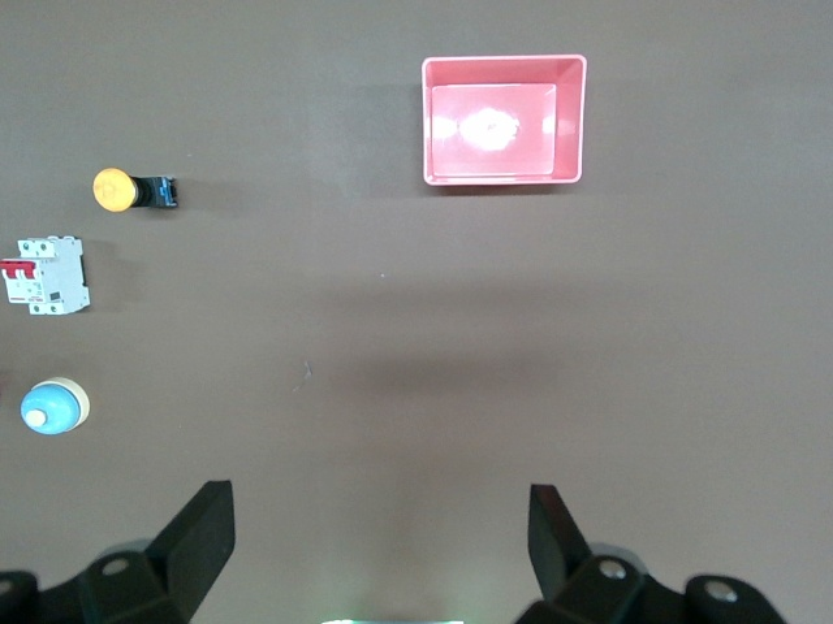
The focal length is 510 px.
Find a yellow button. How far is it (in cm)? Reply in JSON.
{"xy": [113, 187], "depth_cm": 45.9}
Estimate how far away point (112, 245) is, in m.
0.550
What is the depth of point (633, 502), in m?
0.617
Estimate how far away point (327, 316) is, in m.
0.566
